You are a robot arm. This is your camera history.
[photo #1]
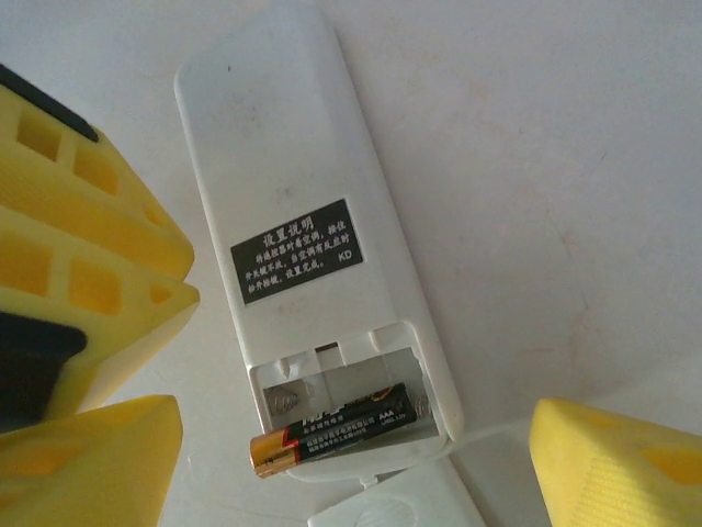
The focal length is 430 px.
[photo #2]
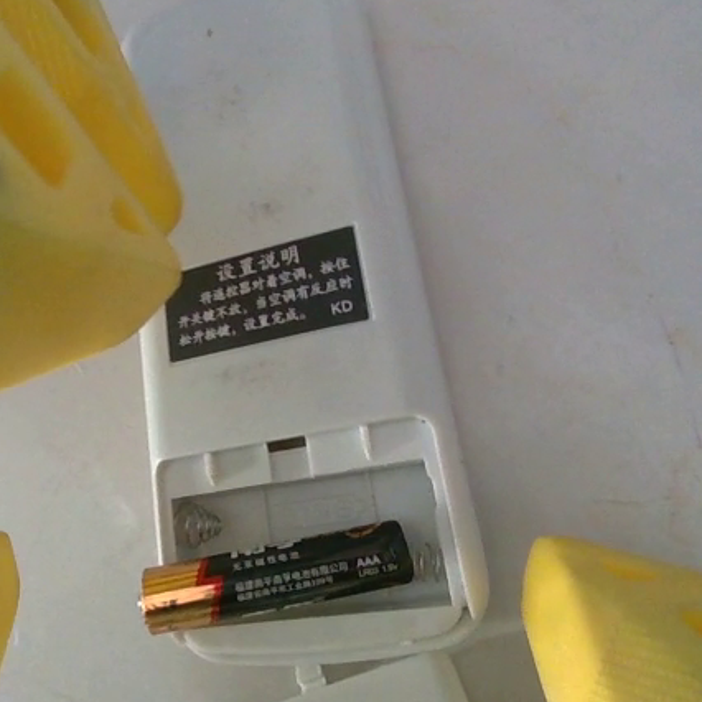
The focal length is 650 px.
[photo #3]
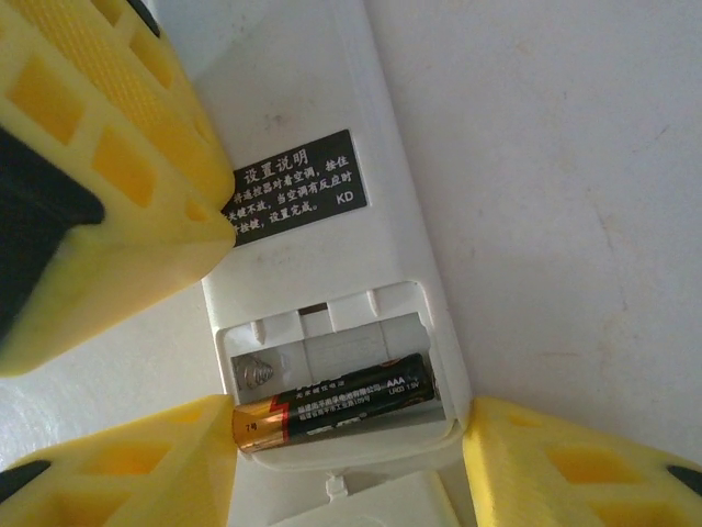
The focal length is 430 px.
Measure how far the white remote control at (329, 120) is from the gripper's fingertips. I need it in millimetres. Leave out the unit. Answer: 65
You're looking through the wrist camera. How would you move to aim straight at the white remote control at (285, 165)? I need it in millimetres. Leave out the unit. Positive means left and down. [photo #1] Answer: [19, -43]
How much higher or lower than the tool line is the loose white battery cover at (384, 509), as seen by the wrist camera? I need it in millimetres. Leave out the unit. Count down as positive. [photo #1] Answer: 41
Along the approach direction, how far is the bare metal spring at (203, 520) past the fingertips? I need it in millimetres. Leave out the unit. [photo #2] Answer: 20
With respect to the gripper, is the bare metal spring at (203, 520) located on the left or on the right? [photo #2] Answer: left
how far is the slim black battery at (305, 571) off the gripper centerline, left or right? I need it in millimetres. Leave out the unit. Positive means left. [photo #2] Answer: -6
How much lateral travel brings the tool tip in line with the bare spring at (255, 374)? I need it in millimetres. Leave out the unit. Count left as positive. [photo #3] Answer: 23
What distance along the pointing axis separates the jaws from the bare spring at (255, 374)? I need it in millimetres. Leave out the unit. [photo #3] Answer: 9
